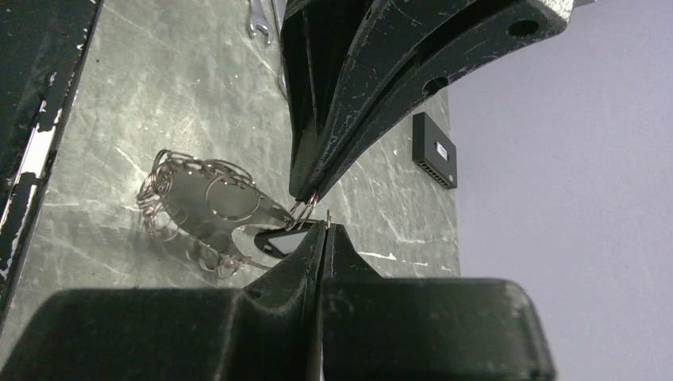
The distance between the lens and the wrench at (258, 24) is 0.372 meters.
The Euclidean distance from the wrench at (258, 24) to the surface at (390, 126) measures 0.304 meters.
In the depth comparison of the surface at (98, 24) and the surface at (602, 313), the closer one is the surface at (98, 24).
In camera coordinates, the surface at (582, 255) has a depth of 0.613 meters.
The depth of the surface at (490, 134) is 0.778 meters.
